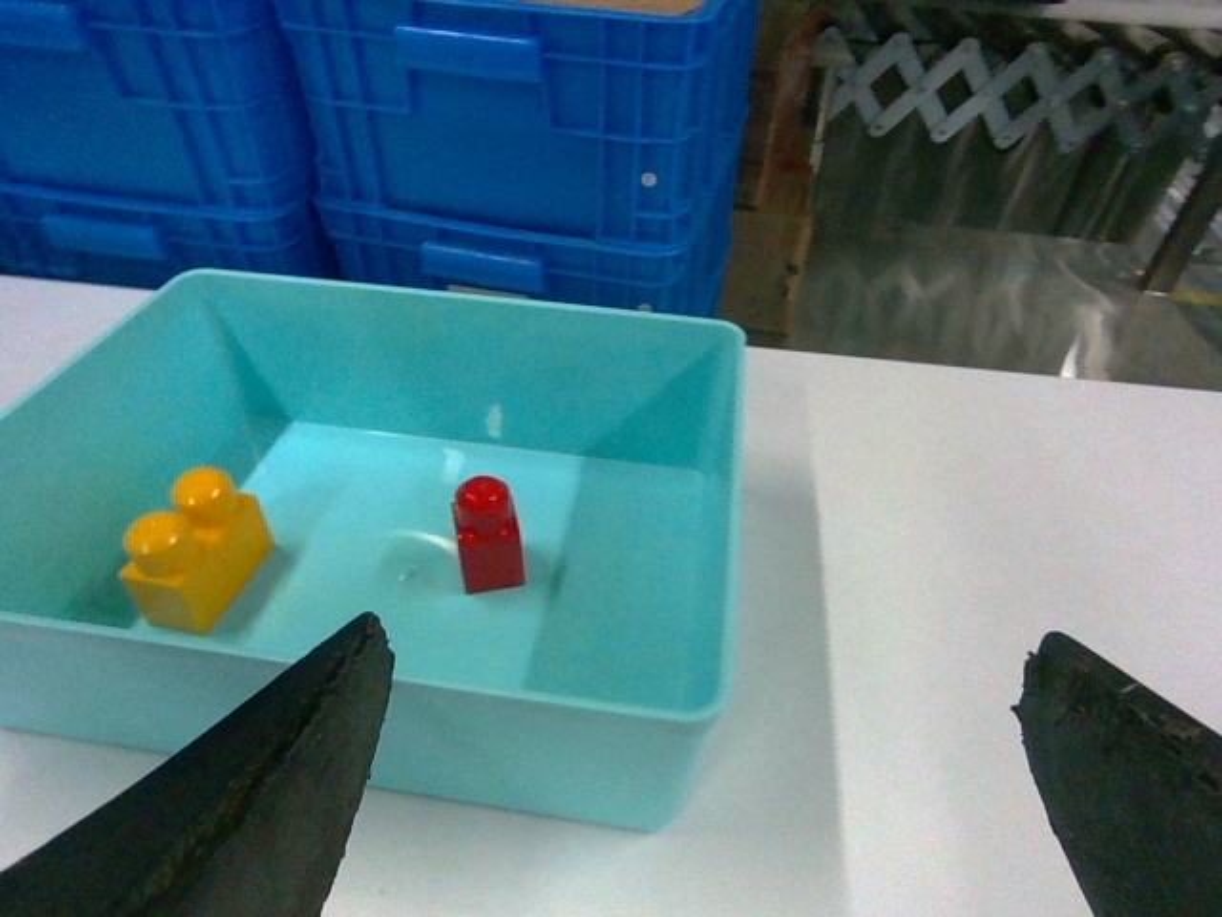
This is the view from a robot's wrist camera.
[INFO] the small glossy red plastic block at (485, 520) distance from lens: 36.1 centimeters
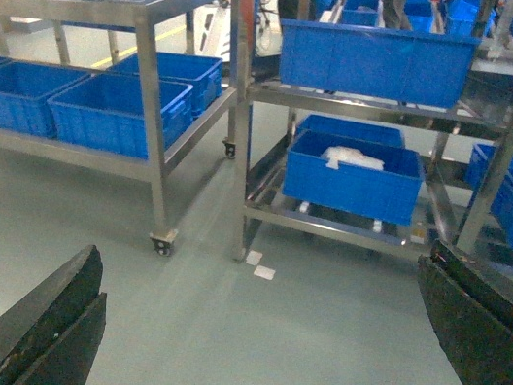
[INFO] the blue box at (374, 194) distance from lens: 123.2 centimeters
